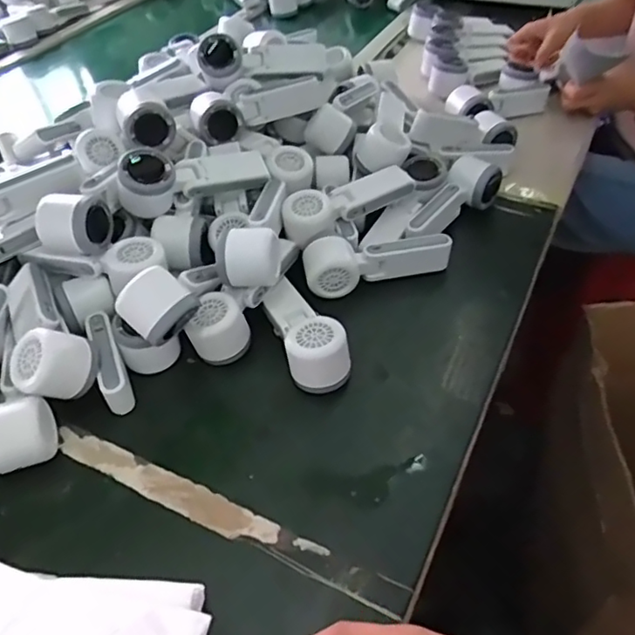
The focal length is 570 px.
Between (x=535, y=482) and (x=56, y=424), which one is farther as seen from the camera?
(x=535, y=482)

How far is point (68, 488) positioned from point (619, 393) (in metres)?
0.96

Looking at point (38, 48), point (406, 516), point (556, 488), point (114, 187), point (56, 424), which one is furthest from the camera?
point (38, 48)

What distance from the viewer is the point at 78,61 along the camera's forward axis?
4.394 feet

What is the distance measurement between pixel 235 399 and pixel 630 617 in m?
0.52

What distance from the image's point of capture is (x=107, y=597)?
1.305ft

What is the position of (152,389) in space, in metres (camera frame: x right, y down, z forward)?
(-0.163, 0.071, 0.572)

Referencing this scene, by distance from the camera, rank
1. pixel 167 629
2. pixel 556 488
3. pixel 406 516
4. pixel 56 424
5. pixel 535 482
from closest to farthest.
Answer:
pixel 167 629 < pixel 406 516 < pixel 56 424 < pixel 556 488 < pixel 535 482

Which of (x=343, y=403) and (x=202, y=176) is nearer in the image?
(x=343, y=403)

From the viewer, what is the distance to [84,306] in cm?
58.6

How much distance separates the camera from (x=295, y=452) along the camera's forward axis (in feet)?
1.70

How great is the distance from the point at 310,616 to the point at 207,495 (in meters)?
0.13

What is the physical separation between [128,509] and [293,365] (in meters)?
0.18

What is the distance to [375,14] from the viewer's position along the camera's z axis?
126.9cm

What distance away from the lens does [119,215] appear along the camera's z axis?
636 mm

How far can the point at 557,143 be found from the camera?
2.698 feet

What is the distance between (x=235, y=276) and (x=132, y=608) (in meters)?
0.29

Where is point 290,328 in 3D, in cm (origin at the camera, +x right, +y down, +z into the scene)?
(-2.6, 1.0, 55.8)

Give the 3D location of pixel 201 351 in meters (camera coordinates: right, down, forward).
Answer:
(-0.114, 0.034, 0.568)

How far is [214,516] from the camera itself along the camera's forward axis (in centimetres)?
47.6

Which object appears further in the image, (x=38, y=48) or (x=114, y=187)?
(x=38, y=48)

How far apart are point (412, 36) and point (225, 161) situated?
61.1cm

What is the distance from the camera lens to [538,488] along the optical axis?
98.0 centimetres
